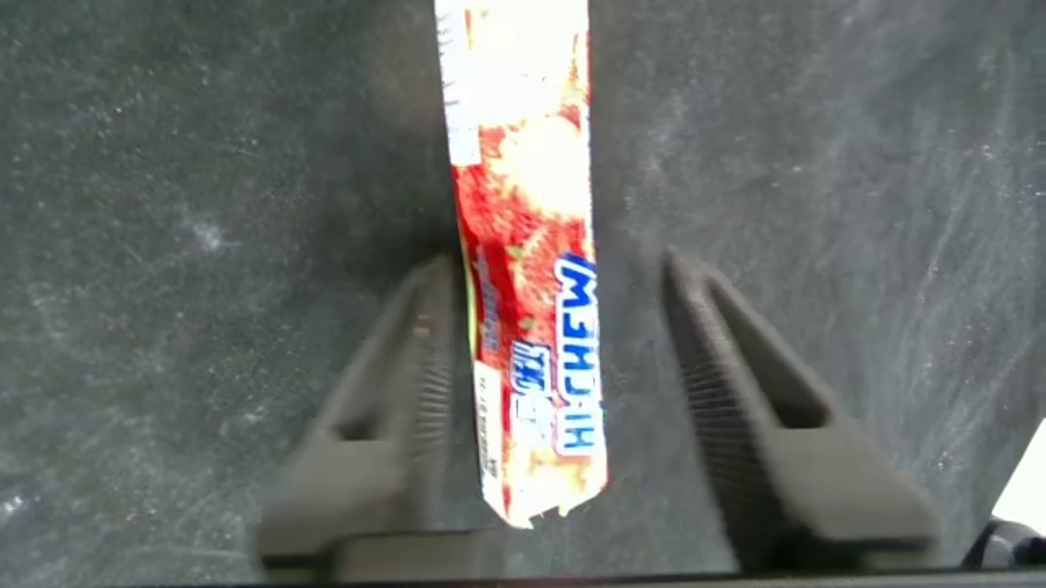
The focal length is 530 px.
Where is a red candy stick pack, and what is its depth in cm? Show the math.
Location: (531, 278)
Edge pixels: (465, 264), (594, 259)
Apparent size = √((594 - 465)² + (264 - 259)²) = 129 px
Physical size ≈ 2.6 cm
Distance = focal length · physical size / apparent size = 530 · 2.6 / 129 = 10.7 cm
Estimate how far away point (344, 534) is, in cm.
6.4
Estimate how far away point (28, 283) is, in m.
0.080
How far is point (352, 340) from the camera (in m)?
0.107
